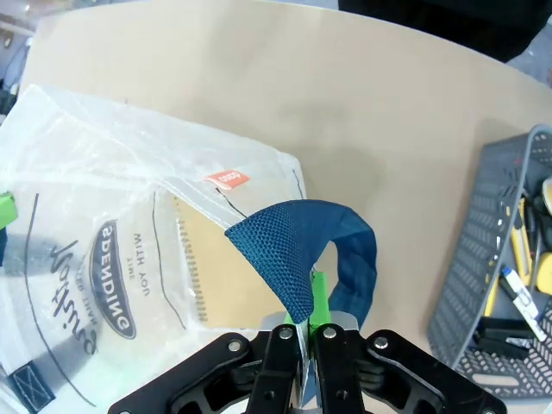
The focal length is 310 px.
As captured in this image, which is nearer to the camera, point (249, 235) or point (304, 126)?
point (249, 235)

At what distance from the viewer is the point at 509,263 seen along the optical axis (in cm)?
32.5

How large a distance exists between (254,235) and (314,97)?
32.0cm

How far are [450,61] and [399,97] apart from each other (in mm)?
93

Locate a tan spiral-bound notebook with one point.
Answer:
[228,276]

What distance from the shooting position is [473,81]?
0.325m

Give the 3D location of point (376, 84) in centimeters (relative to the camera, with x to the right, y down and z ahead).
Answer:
(13.4, -16.7, 36.2)

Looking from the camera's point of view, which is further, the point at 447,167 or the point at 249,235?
the point at 447,167

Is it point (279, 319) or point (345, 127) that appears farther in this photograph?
point (345, 127)

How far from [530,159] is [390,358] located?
398mm

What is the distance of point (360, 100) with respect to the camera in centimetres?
36.9

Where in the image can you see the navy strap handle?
(297, 250)

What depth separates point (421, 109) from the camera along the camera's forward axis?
35.0 cm

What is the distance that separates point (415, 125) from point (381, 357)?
1.124 ft

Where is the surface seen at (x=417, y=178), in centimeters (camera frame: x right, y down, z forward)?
(18.1, -4.6, 36.1)

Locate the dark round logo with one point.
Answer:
(116, 276)

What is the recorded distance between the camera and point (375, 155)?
0.372 metres

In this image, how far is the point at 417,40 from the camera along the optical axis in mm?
338

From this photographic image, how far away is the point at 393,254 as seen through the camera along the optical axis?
37.7cm

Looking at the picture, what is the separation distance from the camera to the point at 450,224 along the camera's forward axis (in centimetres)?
35.4
